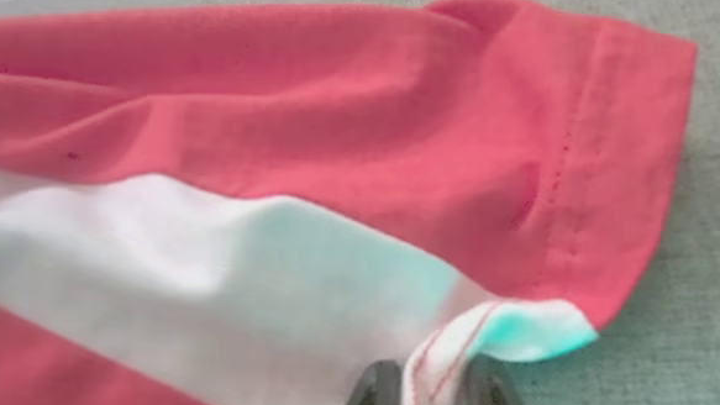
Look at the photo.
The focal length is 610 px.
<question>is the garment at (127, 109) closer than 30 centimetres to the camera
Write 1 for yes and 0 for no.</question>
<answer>1</answer>
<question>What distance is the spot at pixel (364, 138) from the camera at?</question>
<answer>12.1 centimetres</answer>
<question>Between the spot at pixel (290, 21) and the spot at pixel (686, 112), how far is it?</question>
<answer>7.8 centimetres</answer>
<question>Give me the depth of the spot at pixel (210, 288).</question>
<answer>9.9 centimetres</answer>
